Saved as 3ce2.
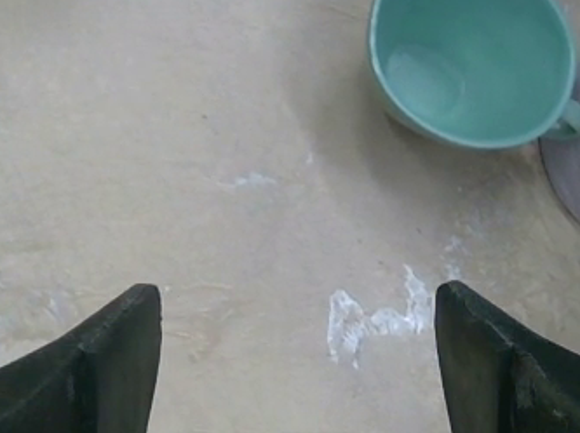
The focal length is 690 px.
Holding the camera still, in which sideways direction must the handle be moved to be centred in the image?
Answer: left
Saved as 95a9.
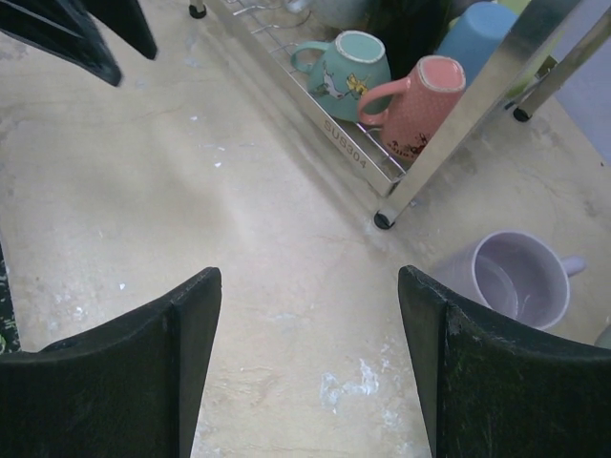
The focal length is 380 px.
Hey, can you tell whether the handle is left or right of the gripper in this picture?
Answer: right
